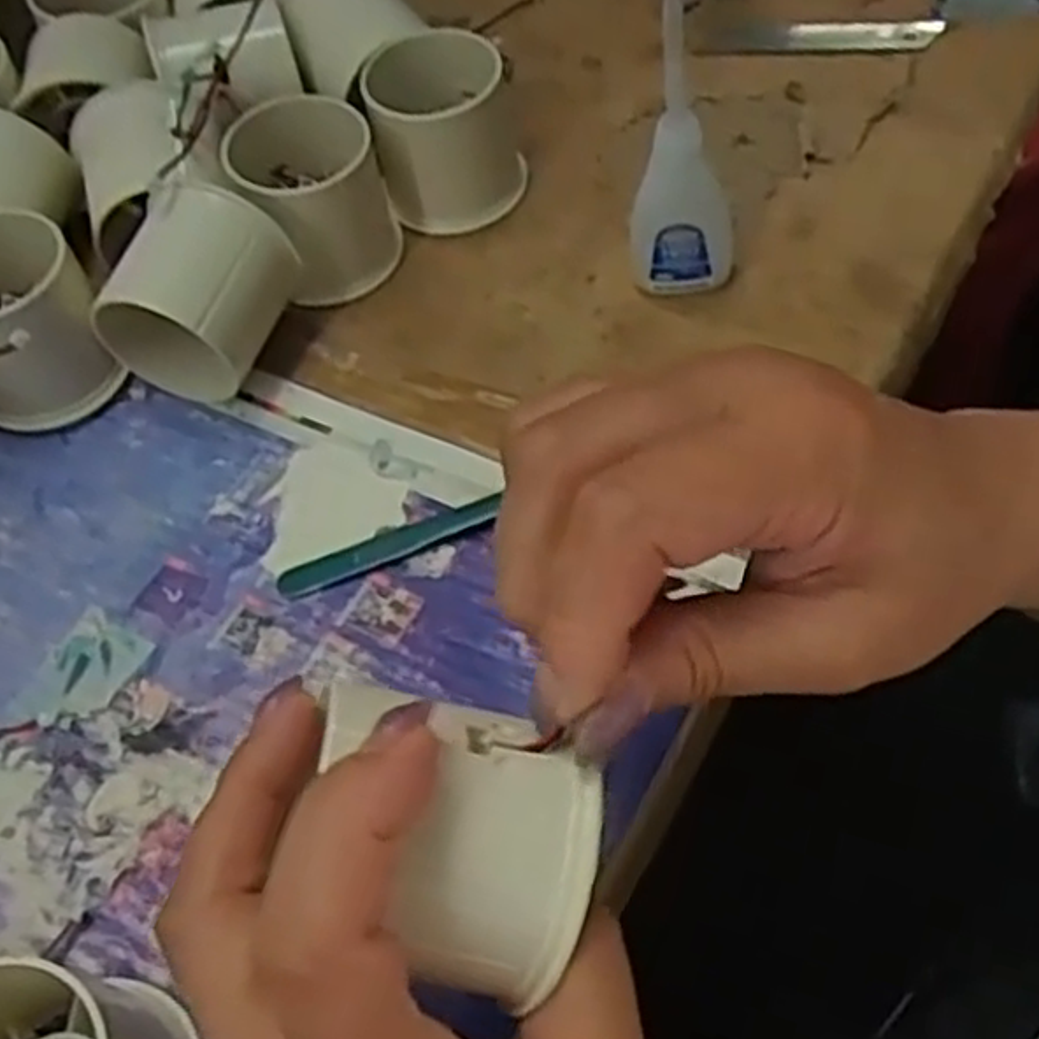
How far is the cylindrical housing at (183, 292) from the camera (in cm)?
38.0
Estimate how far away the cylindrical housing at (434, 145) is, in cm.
42.6
